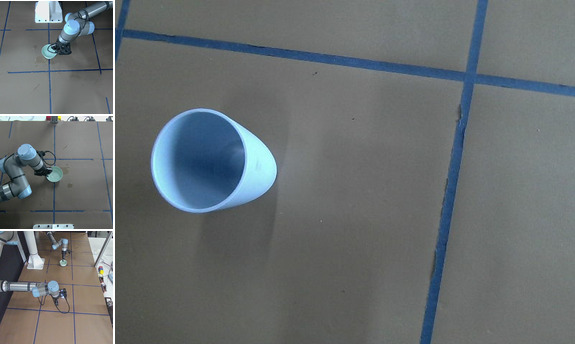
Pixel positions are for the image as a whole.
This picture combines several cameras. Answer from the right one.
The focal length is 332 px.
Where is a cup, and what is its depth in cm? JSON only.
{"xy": [207, 162], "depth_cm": 32.9}
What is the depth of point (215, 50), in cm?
37.1
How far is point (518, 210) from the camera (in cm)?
32.1
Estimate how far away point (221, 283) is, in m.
0.349
